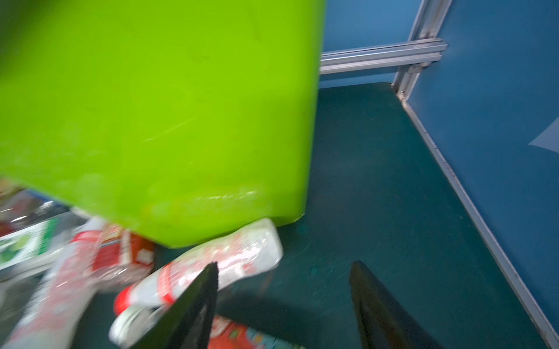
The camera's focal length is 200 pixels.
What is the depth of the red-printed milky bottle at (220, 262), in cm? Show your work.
Actual size ≈ 21.6 cm
Edges: (114, 308), (279, 238)
Size in pixels = √((279 − 114)² + (308 − 238)²) = 179 px
Depth = focal length × actual size / size in pixels = 200 × 21.6 / 179 = 24.1 cm
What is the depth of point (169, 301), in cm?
22.8
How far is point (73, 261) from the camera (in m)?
0.249
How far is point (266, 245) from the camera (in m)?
0.224
